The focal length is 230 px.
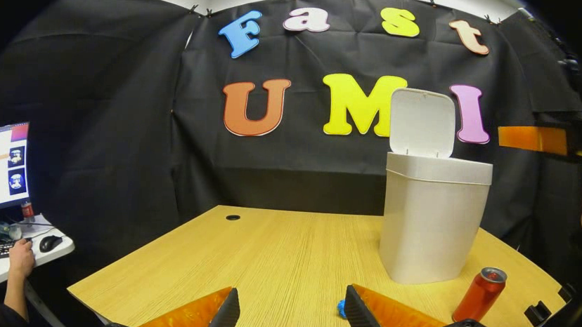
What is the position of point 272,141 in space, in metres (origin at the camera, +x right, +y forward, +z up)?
(-0.075, 0.902, 0.103)

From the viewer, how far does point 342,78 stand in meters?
0.867

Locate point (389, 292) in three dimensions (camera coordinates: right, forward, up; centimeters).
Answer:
(16.8, 29.0, -24.0)

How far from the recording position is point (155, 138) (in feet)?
2.745

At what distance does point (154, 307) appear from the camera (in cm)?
22.4

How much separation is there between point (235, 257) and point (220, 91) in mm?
849

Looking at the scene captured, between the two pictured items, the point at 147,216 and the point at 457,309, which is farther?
the point at 147,216

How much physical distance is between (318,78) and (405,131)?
0.554 m

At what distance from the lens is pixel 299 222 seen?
671mm

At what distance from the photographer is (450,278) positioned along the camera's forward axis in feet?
0.972

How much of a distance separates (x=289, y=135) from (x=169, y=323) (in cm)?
84.9

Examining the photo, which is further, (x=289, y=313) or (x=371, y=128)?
(x=371, y=128)

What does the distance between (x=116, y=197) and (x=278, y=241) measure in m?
0.655

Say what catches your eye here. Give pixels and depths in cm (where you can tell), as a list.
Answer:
- white garbage bin (434, 220): 29.6 cm
- pop can (480, 294)
- wooden table (282, 256): 43.9 cm

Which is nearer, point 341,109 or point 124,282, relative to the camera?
point 124,282

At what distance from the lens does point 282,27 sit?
963mm

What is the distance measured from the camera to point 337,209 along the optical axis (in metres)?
0.804

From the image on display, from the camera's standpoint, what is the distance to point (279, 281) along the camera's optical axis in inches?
13.35
